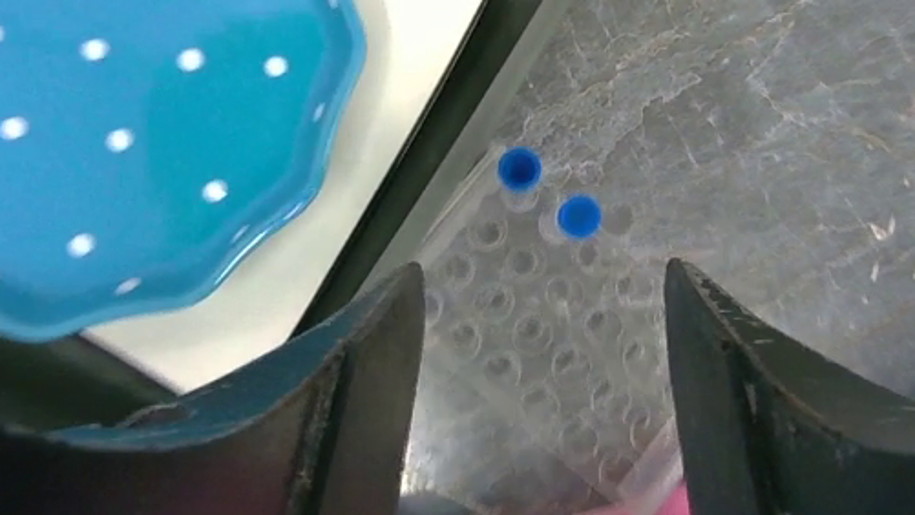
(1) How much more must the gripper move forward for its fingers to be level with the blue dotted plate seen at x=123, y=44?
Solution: 11.7 cm ahead.
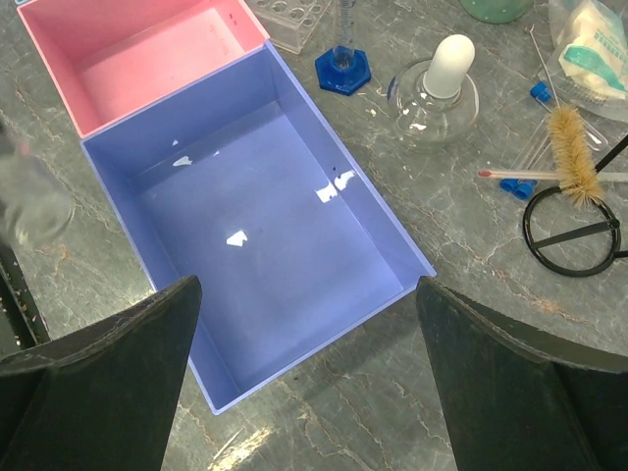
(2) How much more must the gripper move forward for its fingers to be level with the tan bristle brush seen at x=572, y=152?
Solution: 17.6 cm ahead.
